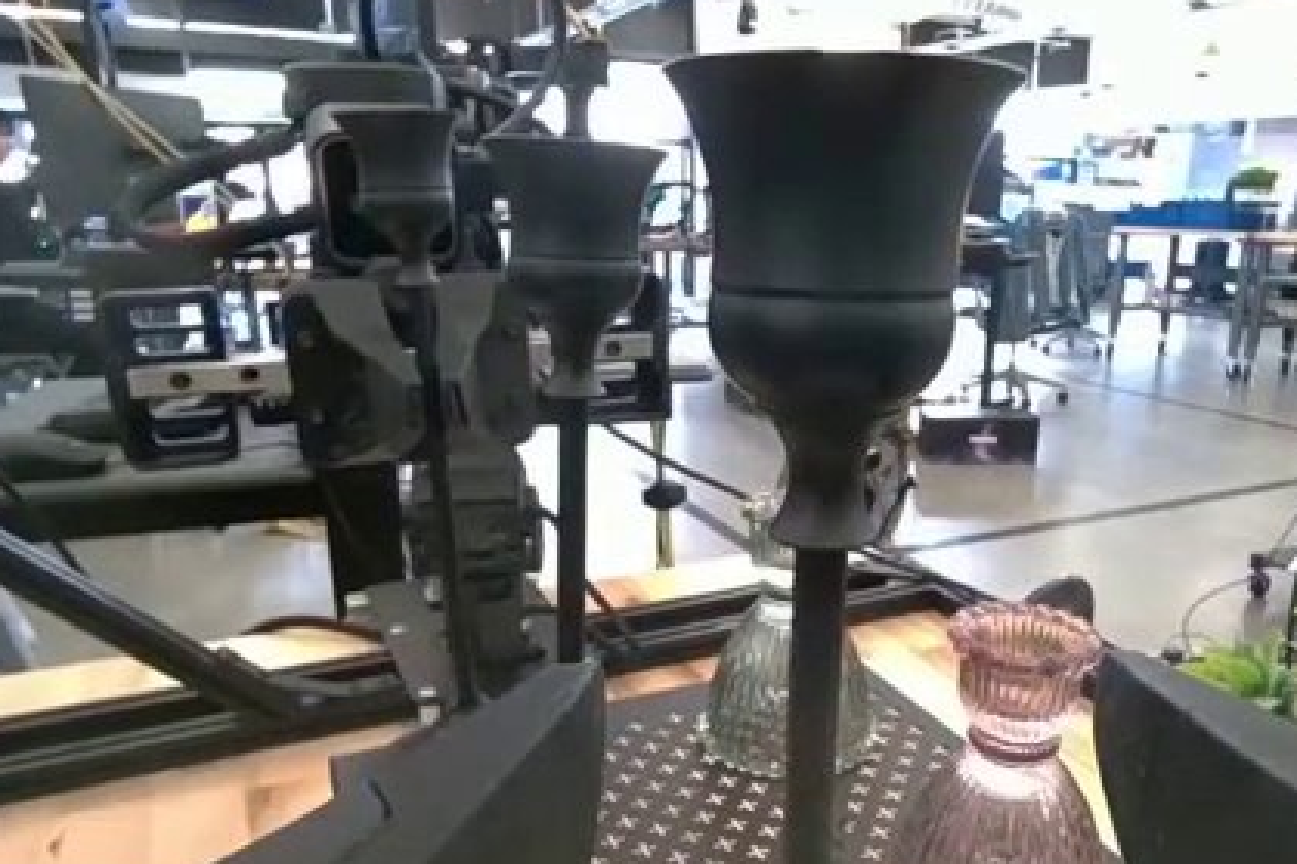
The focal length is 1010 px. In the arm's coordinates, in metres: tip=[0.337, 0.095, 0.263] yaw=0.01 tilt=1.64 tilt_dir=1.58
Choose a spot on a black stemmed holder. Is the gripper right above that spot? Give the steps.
Black stemmed holder: at (840, 131)
Spot straight below the gripper: (856, 699)
Offset right in the image ≈ -0.004 m
Offset up in the image ≈ -0.009 m (measured in the arm's xy plane; from this camera angle, the point appears above the landing spot)
Image right, in the arm's axes = (cos(yaw), sin(yaw)) = (cos(0.01), sin(0.01)) = (1.000, 0.010)
Image up, in the arm's axes = (-sin(yaw), cos(yaw)) = (-0.010, 1.000)
Move = offset right × image right + offset up × image up = -0.004 × (1.000, 0.010) + (-0.009) × (-0.010, 1.000) = (-0.004, -0.009) m
Target = tip + move = (0.337, 0.095) + (-0.004, -0.009) = (0.333, 0.086) m
Length of the move = √((-0.004)² + (-0.009)²) = 0.010 m
Lined up (within 0.02 m)? 0.010 < 0.02, so yes
